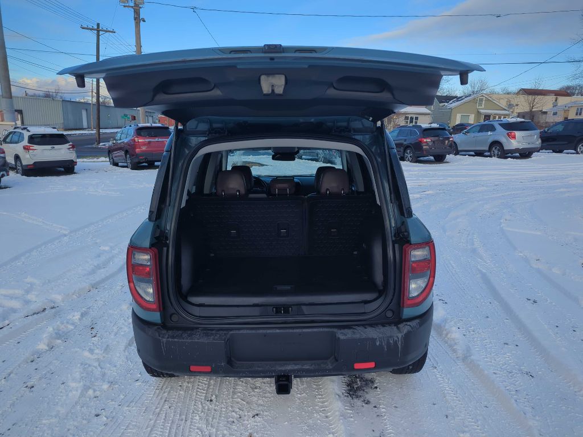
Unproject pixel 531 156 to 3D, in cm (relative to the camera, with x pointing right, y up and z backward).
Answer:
(1043, 268, -1619)

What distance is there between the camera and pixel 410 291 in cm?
217

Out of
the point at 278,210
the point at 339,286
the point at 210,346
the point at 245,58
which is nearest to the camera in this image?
the point at 245,58

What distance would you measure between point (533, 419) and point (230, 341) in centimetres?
182

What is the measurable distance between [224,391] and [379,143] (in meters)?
1.94

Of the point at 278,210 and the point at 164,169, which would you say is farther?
the point at 278,210

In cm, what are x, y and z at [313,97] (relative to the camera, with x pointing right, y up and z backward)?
(11, 61, -189)

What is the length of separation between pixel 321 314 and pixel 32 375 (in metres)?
2.15

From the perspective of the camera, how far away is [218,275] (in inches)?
106

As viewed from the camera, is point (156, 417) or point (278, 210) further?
point (278, 210)

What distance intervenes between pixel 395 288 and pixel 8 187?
39.4 feet

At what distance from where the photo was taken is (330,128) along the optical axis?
241 cm

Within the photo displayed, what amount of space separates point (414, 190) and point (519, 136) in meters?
8.43

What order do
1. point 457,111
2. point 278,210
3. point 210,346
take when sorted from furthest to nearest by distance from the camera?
point 457,111, point 278,210, point 210,346

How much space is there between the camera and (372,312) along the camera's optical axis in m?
2.17

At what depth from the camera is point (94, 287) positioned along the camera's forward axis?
4.14m

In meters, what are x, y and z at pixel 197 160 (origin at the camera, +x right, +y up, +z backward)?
(-0.73, 0.46, -2.91)

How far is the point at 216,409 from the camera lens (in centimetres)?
233

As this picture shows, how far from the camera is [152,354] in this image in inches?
82.9

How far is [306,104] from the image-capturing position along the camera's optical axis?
2068mm

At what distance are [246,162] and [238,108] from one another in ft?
7.36

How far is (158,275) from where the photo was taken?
6.99ft
